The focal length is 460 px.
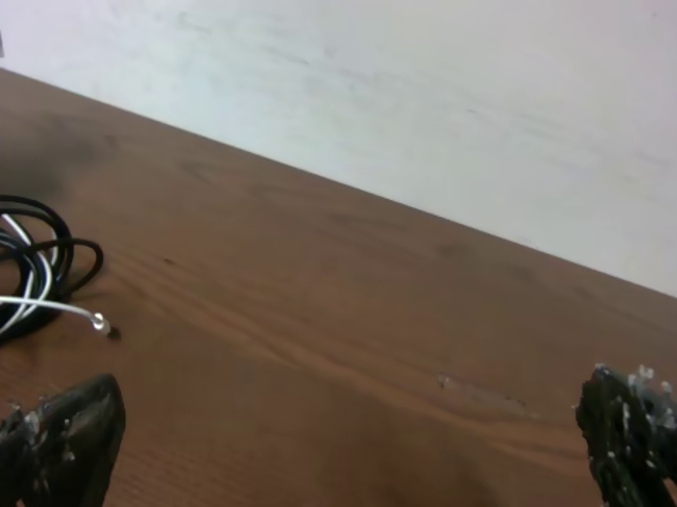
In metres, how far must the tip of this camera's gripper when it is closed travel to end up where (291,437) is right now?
0.21

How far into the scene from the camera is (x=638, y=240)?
0.59 meters

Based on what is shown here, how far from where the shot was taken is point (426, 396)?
13.75 inches

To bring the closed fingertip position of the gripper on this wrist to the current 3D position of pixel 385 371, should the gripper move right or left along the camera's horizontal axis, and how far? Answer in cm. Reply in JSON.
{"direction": "right", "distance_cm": 3.7}

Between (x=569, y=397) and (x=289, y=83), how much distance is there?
50.3cm

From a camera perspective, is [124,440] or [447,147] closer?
[124,440]

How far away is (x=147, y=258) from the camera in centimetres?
40.5

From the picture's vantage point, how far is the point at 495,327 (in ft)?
1.48

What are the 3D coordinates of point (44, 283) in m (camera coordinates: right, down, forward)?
(-0.212, 0.022, 0.330)

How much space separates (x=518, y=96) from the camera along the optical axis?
1.822 ft

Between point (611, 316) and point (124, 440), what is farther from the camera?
point (611, 316)

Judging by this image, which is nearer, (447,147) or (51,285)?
(51,285)

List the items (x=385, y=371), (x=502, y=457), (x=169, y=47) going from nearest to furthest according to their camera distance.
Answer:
(x=502, y=457)
(x=385, y=371)
(x=169, y=47)

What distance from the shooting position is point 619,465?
7.7 cm

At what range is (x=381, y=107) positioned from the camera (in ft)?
1.99

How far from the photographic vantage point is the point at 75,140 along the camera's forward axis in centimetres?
57.3

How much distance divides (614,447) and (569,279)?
0.56m

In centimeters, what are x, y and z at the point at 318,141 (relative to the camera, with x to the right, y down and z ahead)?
(-2.9, -15.9, 64.9)

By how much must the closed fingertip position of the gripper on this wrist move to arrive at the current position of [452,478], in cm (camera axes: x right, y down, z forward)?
(7.2, 11.0, 19.8)

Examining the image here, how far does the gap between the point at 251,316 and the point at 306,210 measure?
21.8cm

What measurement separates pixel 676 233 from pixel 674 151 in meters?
0.11

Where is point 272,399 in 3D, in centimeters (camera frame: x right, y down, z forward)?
(-4.5, 9.9, 31.2)

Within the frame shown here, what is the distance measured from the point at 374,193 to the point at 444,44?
0.705 ft

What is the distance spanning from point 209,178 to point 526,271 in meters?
0.42

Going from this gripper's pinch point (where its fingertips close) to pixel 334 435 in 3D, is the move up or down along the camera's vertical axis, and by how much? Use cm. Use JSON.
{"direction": "down", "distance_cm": 8.5}

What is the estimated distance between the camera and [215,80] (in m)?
0.65

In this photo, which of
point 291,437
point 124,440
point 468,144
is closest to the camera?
point 124,440
